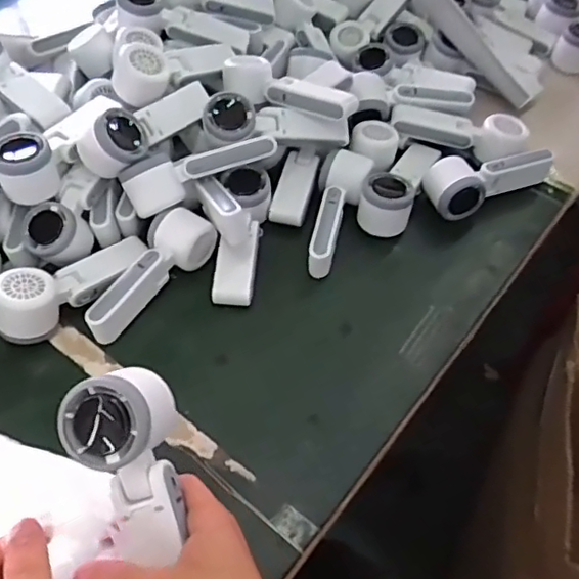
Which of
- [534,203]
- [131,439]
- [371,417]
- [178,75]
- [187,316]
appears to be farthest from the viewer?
[534,203]

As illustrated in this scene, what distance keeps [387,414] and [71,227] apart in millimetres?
367

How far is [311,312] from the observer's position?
618mm

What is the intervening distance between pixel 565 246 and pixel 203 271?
0.701 metres

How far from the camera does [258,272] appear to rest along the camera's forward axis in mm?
635

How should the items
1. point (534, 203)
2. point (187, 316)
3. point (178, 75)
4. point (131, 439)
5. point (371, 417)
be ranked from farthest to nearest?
1. point (534, 203)
2. point (178, 75)
3. point (187, 316)
4. point (371, 417)
5. point (131, 439)

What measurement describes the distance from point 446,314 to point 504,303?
615 millimetres

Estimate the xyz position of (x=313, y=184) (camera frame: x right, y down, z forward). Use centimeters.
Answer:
(2.8, -12.3, 68.4)

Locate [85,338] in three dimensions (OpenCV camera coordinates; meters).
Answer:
(-0.205, 0.049, 0.585)

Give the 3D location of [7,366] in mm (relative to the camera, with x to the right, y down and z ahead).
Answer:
(-276, 76, 571)

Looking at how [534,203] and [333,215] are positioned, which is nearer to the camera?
[333,215]

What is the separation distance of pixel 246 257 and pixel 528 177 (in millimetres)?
371

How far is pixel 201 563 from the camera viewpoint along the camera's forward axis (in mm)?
342

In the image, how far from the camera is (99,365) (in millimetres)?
567

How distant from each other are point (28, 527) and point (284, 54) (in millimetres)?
641

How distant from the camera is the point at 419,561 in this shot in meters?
1.088

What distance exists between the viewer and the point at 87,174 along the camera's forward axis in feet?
2.049

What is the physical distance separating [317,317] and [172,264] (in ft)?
0.532

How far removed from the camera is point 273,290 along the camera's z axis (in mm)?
627

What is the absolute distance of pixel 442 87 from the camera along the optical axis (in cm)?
77.8

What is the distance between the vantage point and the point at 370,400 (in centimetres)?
55.5

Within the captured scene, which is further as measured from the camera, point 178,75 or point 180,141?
point 180,141
